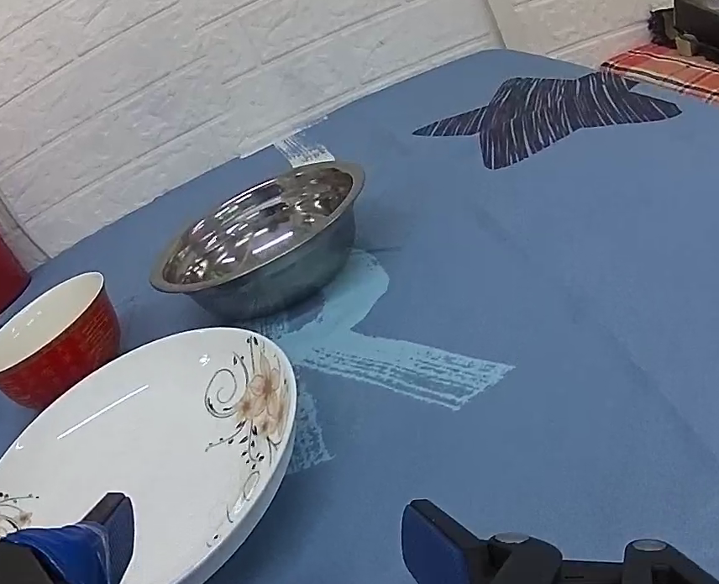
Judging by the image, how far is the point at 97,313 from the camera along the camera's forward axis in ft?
1.200

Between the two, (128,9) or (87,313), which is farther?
(128,9)

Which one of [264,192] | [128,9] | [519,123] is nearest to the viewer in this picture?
[264,192]

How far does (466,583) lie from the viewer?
0.314 feet

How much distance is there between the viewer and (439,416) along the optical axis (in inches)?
9.79

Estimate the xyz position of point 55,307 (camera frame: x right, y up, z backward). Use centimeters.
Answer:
(-22.0, -0.9, -42.1)

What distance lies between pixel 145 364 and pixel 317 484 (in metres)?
0.133

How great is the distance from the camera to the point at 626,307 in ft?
0.844

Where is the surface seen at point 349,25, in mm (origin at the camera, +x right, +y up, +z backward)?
(-4, 330, -729)

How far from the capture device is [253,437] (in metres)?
0.266

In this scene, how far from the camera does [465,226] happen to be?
37.1 centimetres

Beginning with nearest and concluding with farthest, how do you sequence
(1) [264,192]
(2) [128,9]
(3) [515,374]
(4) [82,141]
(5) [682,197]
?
(3) [515,374] < (5) [682,197] < (1) [264,192] < (2) [128,9] < (4) [82,141]

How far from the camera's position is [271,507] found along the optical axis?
0.781 feet

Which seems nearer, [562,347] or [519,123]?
[562,347]

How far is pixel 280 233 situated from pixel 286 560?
247 mm

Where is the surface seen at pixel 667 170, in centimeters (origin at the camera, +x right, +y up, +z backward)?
(18.4, 7.4, -33.7)

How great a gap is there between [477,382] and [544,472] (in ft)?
0.195

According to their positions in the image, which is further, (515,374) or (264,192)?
(264,192)

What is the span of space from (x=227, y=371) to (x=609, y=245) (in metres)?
0.202

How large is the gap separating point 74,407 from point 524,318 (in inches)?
9.40

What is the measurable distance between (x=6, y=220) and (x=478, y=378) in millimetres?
714

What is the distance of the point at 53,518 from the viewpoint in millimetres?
271

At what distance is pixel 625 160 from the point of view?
36.7 centimetres
